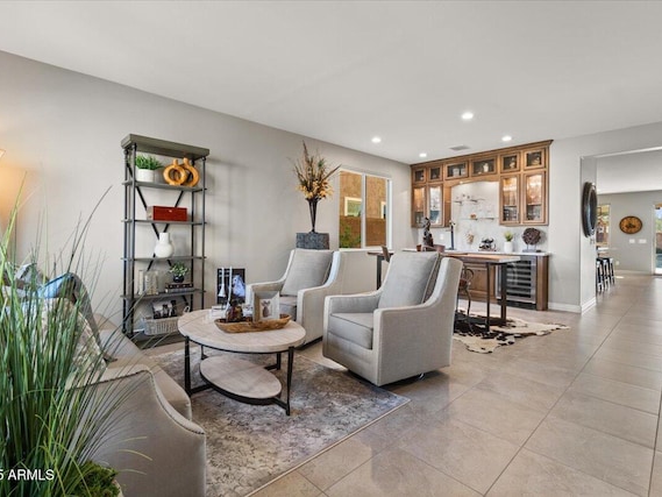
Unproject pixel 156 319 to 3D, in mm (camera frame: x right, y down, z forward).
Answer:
(-1804, 736, 3670)

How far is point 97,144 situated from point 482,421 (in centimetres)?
414

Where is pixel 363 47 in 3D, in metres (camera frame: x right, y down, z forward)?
(0.27, -1.64, 2.82)

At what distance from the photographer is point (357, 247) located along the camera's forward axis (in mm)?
6299

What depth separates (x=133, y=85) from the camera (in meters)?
3.67

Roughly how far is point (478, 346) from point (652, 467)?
188 cm

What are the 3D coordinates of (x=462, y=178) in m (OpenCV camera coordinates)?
(2.47, -1.31, 6.44)

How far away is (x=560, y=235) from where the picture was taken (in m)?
5.27

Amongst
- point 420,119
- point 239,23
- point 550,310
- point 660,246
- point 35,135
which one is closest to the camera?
point 239,23

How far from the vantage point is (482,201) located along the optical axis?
21.3ft

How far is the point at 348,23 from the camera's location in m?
2.54

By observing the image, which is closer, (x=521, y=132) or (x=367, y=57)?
(x=367, y=57)

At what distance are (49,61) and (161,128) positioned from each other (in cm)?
103

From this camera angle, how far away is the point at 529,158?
5.59 metres

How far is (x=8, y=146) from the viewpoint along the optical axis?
314 centimetres

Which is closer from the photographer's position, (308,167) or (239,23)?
(239,23)

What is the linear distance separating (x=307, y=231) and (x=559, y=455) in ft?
13.8

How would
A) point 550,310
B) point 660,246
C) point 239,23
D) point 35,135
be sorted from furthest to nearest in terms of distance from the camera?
point 660,246 > point 550,310 > point 35,135 > point 239,23

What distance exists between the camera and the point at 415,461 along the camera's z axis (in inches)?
67.8

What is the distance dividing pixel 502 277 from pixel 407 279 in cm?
201

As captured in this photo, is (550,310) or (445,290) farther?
(550,310)

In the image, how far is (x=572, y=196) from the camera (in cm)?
513

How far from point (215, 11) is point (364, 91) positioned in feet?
5.55
